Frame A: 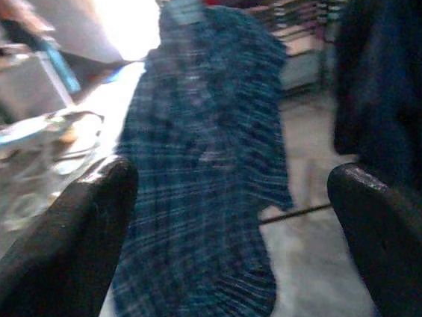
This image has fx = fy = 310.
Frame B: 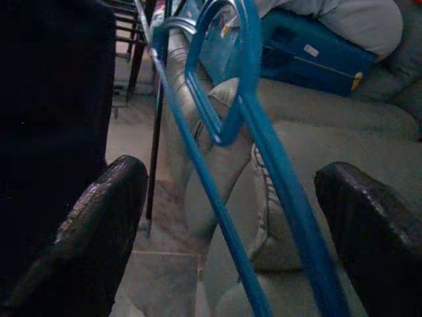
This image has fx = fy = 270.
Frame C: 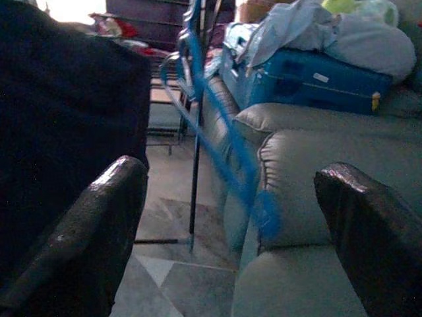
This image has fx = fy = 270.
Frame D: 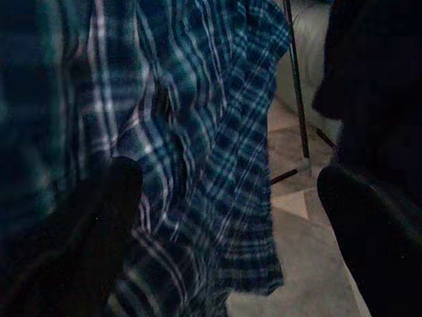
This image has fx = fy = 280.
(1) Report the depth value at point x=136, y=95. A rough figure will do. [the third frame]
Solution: 38 cm
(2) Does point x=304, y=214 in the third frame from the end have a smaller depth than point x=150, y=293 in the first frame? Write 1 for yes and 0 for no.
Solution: 1
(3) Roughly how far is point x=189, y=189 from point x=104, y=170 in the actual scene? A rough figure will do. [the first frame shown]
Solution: 23 cm
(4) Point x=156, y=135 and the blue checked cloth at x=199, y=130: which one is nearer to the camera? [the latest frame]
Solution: point x=156, y=135
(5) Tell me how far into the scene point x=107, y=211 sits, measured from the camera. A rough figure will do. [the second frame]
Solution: 7 cm
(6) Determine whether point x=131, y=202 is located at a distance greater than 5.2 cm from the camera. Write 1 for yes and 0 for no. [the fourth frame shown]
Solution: 1
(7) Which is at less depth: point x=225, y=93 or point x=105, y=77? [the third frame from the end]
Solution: point x=105, y=77
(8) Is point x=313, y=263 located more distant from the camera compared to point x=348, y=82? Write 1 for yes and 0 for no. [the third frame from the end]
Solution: 0
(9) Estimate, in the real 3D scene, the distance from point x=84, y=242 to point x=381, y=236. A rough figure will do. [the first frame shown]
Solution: 7 cm
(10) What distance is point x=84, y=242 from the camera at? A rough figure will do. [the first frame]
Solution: 6 cm
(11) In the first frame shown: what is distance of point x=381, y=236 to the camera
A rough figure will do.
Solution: 7 cm
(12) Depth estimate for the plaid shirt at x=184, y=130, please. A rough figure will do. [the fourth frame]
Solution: 14 cm
